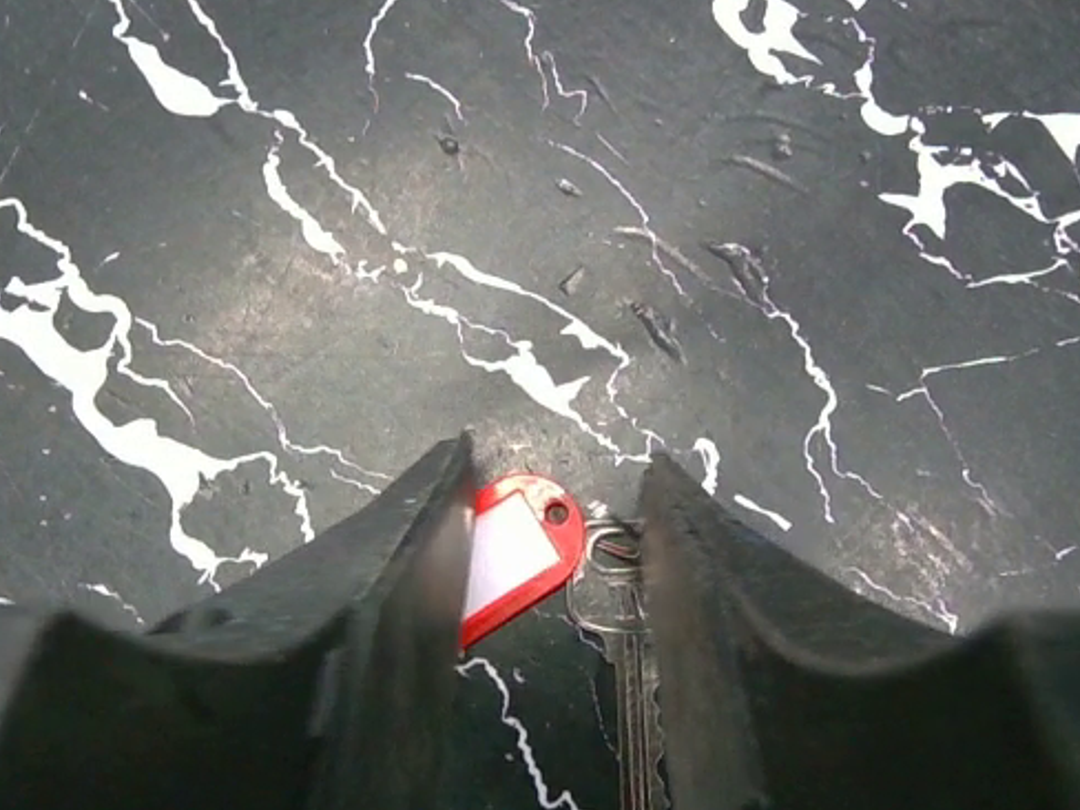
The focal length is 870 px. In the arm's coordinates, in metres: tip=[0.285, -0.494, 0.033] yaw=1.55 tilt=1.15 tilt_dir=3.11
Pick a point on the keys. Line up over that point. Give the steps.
Keys: at (523, 558)
Spot straight below the gripper: (545, 474)
Error right in the picture ≈ -0.004 m
Error up in the picture ≈ -0.016 m
Picture right, in the arm's axes = (cos(yaw), sin(yaw)) = (cos(1.55), sin(1.55)) = (0.021, 1.000)
Picture up, in the arm's axes = (-sin(yaw), cos(yaw)) = (-1.000, 0.021)
Move = error right * picture right + error up * picture up = -0.004 * (0.021, 1.000) + (-0.016) * (-1.000, 0.021) = (0.016, -0.004) m
New position = tip + move = (0.285, -0.494) + (0.016, -0.004) = (0.301, -0.498) m
Length of the move = sqrt(0.016^2 + (-0.004)^2) = 0.016 m
Lined up to begin with (within 0.02 m)? 0.016 < 0.02, so yes
